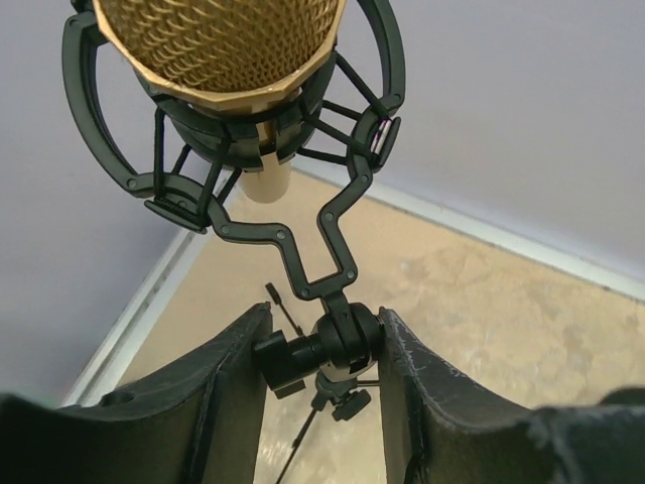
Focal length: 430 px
**Report the depth value at point (455, 34).**
31.2 centimeters

**What's the range from the camera to point (150, 229)?**
48.8 centimeters

**Could you check which is nearer to the camera, point (345, 170) or point (393, 365)?**
point (393, 365)

**point (482, 116) or point (377, 118) nearer to camera**
point (377, 118)

**Where along the depth axis is point (3, 407), counting from the camera?**
3.6 centimeters

**Taking depth into account, what's the distance between point (150, 229) and point (482, 116)?**
36.1 centimeters

**Please give distance of point (455, 34) from point (345, 170).**
22.7 centimeters

